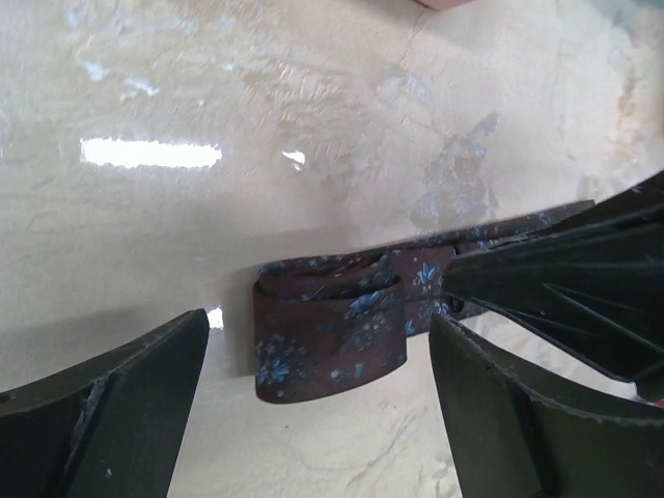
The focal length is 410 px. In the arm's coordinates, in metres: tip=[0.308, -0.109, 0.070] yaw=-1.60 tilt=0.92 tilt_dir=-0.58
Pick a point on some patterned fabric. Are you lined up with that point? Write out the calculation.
Patterned fabric: pixel (335, 316)
Spot straight below the gripper: (278, 304)
Gap right in the picture ≈ 0.021 m
Gap up in the picture ≈ -0.006 m
Picture right, in the arm's axes = (cos(yaw), sin(yaw)) = (cos(-1.60), sin(-1.60)) = (-0.029, -1.000)
Picture up, in the arm's axes = (-sin(yaw), cos(yaw)) = (1.000, -0.029)
Move = gap right × picture right + gap up × picture up = 0.021 × (-0.029, -1.000) + (-0.006) × (1.000, -0.029) = (-0.007, -0.021) m
Goal = tip + move = (0.308, -0.109) + (-0.007, -0.021) = (0.301, -0.130) m
Length of the move = √((-0.007)² + (-0.021)²) = 0.022 m
Lined up (within 0.02 m)? 0.022 ≥ 0.02, so no
